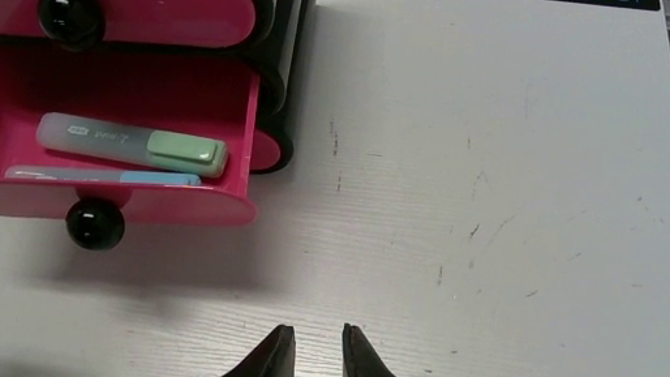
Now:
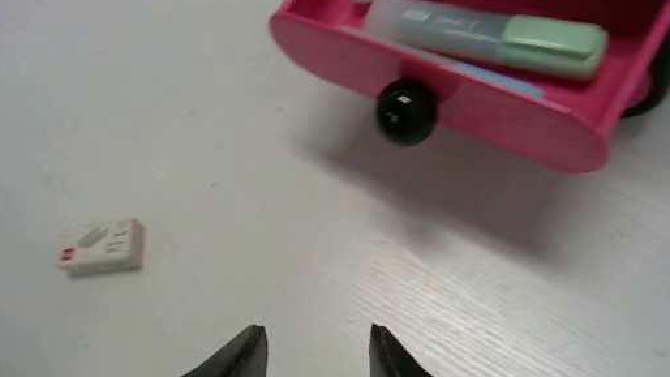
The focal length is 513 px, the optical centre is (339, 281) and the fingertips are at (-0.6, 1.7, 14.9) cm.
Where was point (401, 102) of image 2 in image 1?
[87, 217]
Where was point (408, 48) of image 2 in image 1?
[77, 174]
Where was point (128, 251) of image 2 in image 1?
out of view
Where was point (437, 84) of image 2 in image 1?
[112, 196]
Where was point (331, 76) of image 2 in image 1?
[20, 213]
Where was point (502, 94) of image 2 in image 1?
[163, 189]
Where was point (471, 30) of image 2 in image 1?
[123, 143]
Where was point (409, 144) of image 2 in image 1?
[111, 245]
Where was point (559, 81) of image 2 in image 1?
[200, 176]
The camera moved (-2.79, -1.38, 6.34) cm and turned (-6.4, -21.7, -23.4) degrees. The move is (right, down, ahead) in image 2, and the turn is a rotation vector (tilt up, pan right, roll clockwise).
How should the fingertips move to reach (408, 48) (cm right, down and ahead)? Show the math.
Match in image 1: (77, 174)
Lens distortion: small
With the camera's turn undone = (77, 174) rotated by (6.4, 21.7, 23.4) degrees = (350, 73)
Shift in x = 350 - 408 = -58 px
Pixels from centre = 350 - 339 = 11 px
Depth = (focal length × move right - pixels from centre × move ahead) / shift = (513 × (-2.79) - 11 × 6.34) / (-58) = (-1431.27 - 69.74) / (-58) = -1501.01 / (-58) = 25.9 cm
Right of the camera = (x - centre x) × depth / focal length = (408 - 339) × 25.9 / 513 = 3.5 cm
Down from the camera = (y - centre y) × depth / focal length = (48 - 281) × 25.9 / 513 = -11.8 cm
From the fingertips = (right, down, depth) - fingertips = (3.5, -11.8, 25.9) - (-0.6, 1.7, 14.9) = (4.1, -13.5, 11.0) cm
Would the fingertips close on that exact spot? no
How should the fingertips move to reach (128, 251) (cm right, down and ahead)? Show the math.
Match in image 1: out of view, so can't triangulate
Estimated depth ≈ 33.3 cm
Right of the camera = (x - centre x) × depth / focal length = (128 - 339) × 33.3 / 513 = -13.7 cm
Down from the camera = (y - centre y) × depth / focal length = (251 - 281) × 33.3 / 513 = -1.9 cm
From the fingertips = (right, down, depth) - fingertips = (-13.7, -1.9, 33.3) - (-0.6, 1.7, 14.9) = (-13.1, -3.6, 18.4) cm
Would the fingertips close on that exact spot? no
